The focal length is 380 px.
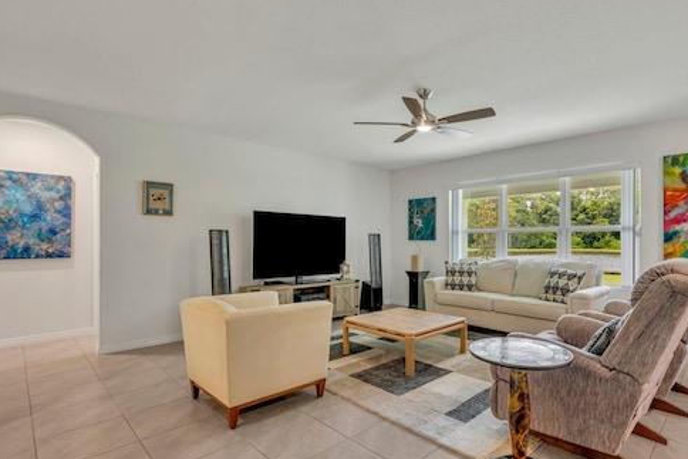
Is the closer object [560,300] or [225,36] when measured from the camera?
[225,36]

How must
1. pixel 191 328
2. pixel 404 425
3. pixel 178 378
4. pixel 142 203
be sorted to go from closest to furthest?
pixel 404 425 → pixel 191 328 → pixel 178 378 → pixel 142 203

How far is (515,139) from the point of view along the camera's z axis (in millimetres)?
4945

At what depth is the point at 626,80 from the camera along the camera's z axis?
3038mm

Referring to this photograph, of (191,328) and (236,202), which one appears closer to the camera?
(191,328)

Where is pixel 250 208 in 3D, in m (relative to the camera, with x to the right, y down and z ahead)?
(-1.26, -0.29, 5.46)

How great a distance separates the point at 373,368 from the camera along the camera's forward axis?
3.53 m

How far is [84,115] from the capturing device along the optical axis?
170 inches

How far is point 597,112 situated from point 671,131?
100 cm

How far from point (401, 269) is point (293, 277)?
235 centimetres

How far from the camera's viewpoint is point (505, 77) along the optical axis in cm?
310

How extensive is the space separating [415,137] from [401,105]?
1200 millimetres

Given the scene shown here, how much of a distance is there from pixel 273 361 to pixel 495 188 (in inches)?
180

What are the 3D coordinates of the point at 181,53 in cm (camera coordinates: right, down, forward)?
(-118, -130, 299)

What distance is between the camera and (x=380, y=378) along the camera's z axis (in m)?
3.27

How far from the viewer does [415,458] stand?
207 cm

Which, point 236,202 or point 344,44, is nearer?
point 344,44

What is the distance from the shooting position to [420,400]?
2.80 meters

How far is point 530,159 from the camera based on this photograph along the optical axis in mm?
5219

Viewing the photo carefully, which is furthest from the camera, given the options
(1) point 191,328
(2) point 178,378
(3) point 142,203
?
(3) point 142,203

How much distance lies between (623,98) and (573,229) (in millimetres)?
1946

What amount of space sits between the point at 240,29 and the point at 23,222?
4.00m

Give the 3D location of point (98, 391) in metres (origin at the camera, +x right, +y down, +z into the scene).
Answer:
(-1.99, 1.34, 3.28)
